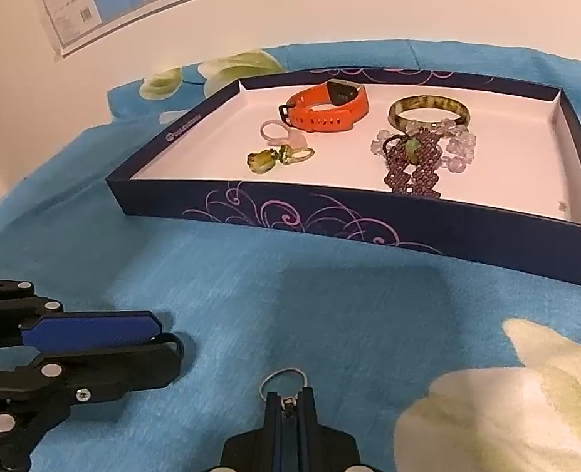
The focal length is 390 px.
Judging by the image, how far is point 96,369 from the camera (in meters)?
0.113

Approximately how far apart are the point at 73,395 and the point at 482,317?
0.152m

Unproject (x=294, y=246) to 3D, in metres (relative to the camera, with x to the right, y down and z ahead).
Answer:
(0.002, 0.005, 0.192)

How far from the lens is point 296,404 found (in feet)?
0.363

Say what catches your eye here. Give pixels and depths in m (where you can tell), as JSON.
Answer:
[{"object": "thin silver ring", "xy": [284, 380]}, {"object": "tray", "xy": [346, 220], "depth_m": 0.179}]

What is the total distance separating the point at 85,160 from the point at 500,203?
1.373 ft

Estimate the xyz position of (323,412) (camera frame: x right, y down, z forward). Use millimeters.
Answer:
(11, 60, 121)

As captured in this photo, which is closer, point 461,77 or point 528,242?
point 528,242

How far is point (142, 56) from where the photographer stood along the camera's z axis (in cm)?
50.5

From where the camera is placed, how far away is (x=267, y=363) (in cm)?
14.2

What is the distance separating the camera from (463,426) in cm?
10.4

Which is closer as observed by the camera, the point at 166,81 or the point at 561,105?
the point at 561,105

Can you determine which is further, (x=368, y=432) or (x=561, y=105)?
(x=561, y=105)

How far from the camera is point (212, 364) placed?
0.146 metres

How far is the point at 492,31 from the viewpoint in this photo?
0.298 m

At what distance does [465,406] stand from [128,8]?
59.8cm

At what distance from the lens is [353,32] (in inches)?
14.50

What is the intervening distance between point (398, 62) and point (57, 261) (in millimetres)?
346
